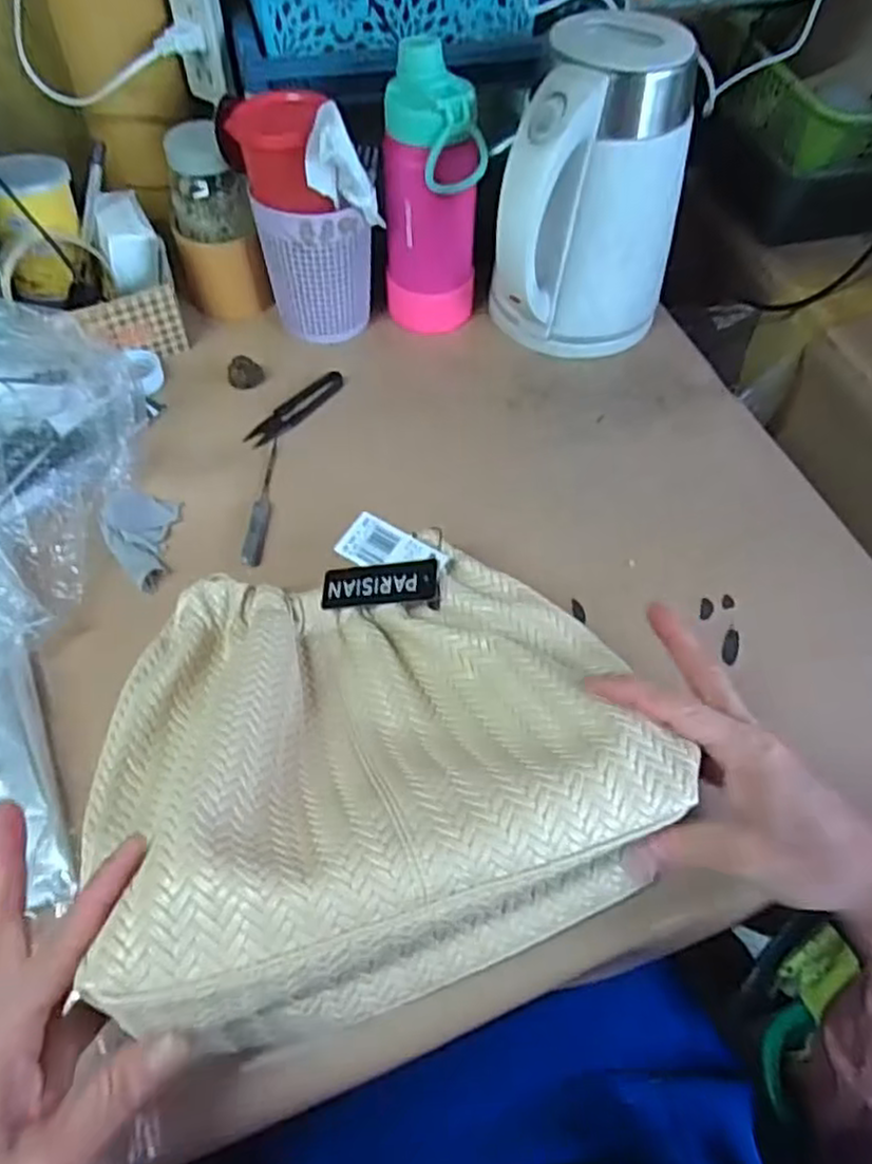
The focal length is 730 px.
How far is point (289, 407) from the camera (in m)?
0.591
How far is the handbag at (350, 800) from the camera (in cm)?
36.6
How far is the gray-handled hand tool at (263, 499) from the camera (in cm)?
53.6
